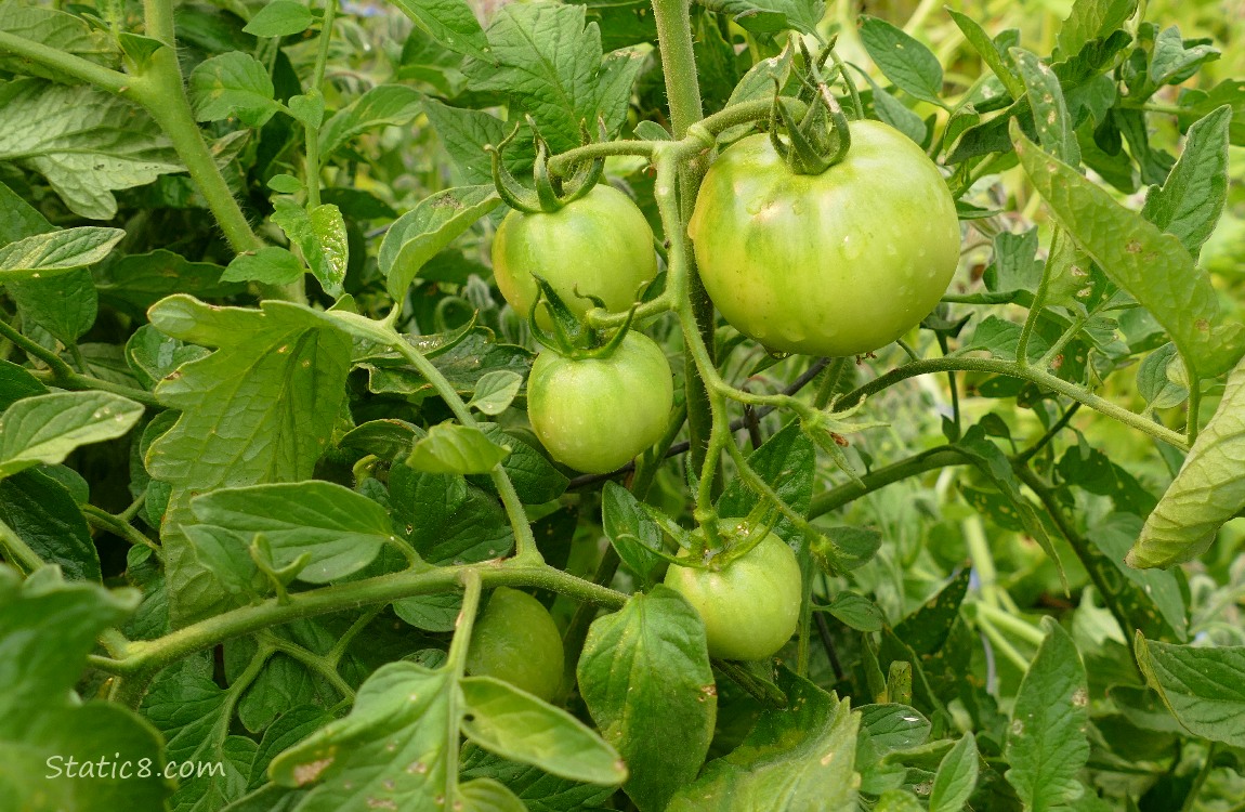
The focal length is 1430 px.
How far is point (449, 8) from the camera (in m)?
0.411
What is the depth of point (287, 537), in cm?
33.3
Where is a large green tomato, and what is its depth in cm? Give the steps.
Location: (826, 243)
Endpoints: (696, 250), (957, 235)
Size in the image = sqrt((957 - 696)^2 + (250 - 235)^2) = 261 px
True size ≈ 6.3 cm
Distance from the camera = focal length * true size / size in the image = 1430 * 6.3 / 261 = 34.5 cm
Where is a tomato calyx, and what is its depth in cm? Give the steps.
Location: (815, 120)
Endpoints: (807, 173), (831, 39)
Size in the image = sqrt((831 - 807)^2 + (173 - 39)^2) = 136 px
True size ≈ 3.3 cm
Distance from the camera = focal length * true size / size in the image = 1430 * 3.3 / 136 = 34.7 cm
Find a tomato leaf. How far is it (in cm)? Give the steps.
Location: (304, 523)
Endpoints: (194, 500), (393, 540)
Size in the image = sqrt((393 - 194)^2 + (540 - 500)^2) = 203 px
True size ≈ 4.7 cm
Distance from the camera = focal length * true size / size in the image = 1430 * 4.7 / 203 = 33.1 cm
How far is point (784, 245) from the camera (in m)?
0.339
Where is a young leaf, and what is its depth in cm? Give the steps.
Location: (240, 415)
Endpoints: (173, 619), (285, 303)
Size in the image = sqrt((285 - 173)^2 + (619 - 303)^2) = 335 px
True size ≈ 8.6 cm
Distance from the camera = focal length * true size / size in the image = 1430 * 8.6 / 335 = 36.7 cm
